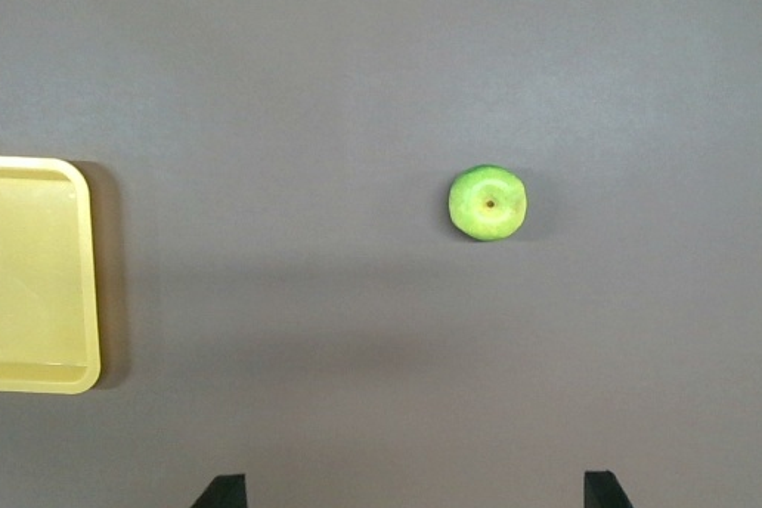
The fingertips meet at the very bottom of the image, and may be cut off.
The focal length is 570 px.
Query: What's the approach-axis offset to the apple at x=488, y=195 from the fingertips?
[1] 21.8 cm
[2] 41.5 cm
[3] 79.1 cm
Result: 2
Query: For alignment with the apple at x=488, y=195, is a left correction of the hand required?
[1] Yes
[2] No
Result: 2
